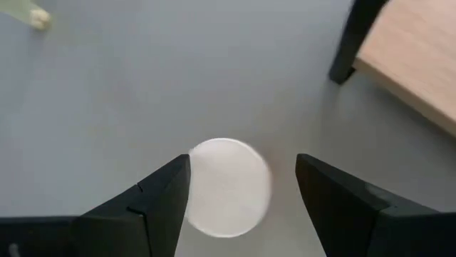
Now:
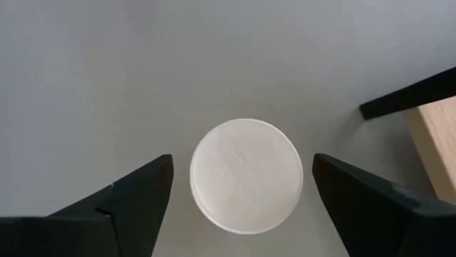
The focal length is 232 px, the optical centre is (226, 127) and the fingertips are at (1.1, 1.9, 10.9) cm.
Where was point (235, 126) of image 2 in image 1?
[205, 147]
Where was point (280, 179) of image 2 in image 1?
[250, 188]
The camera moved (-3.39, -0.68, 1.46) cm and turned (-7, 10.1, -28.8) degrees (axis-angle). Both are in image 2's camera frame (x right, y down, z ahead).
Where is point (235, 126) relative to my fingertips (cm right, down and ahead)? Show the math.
Match in image 1: (205, 147)
Lens distortion: small
Without the rotation = (205, 147) rotated by (7, -10.1, 28.8) degrees = (164, 97)
Disparity in x = 164 - 235 = -71 px
Pixels from centre = 164 - 226 = -62 px
Depth = (focal length * move right - pixels from centre * move ahead) / disparity = (232 * (-3.39) - (-62) * 1.46) / (-71) = (-786.48 - (-90.52)) / (-71) = -695.96 / (-71) = 9.8 cm
Right of the camera = (x - centre x) * depth / focal length = (235 - 226) * 9.8 / 232 = 0.4 cm
Down from the camera = (y - centre y) * depth / focal length = (126 - 127) * 9.8 / 232 = 0.0 cm
Offset = (right, down, depth) - fingertips = (0.4, 0.0, 9.8) - (1.1, 1.9, 10.9) = (-0.7, -1.9, -1.1) cm
Between the fingers? no
